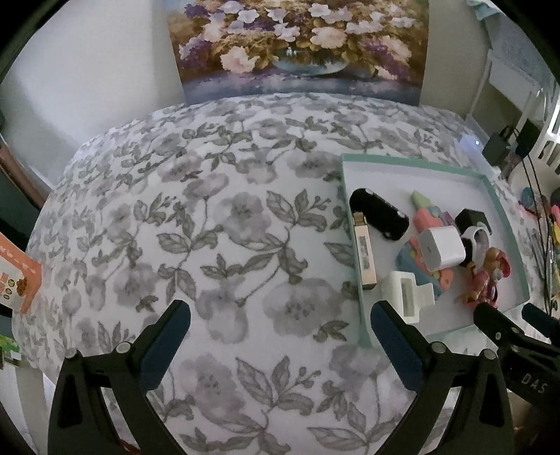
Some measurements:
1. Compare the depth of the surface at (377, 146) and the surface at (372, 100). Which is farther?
the surface at (372, 100)
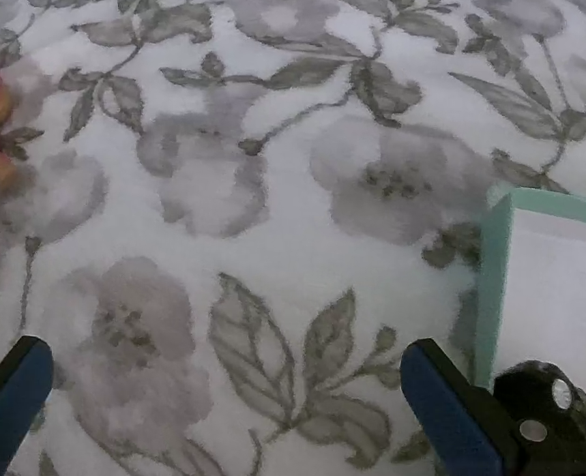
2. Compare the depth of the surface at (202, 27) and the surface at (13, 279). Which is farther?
the surface at (202, 27)
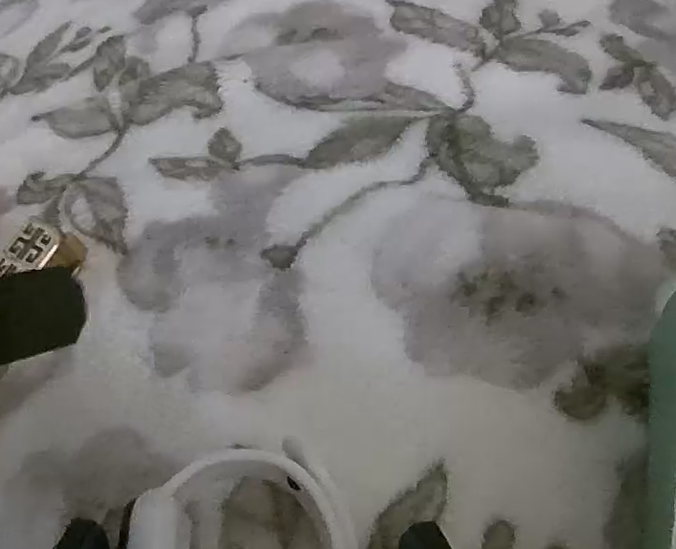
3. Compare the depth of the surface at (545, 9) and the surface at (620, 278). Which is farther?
the surface at (545, 9)
